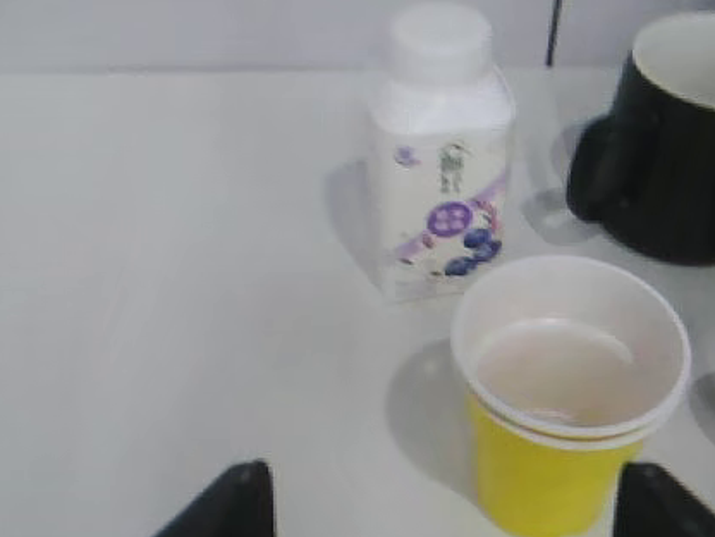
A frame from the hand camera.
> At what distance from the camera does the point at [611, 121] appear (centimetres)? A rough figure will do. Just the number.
35
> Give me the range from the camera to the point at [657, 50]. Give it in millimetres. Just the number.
382
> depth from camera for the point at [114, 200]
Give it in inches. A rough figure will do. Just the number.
17
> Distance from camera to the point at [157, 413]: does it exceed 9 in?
Yes.
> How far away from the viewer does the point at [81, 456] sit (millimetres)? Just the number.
329
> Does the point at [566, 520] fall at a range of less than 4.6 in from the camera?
No.
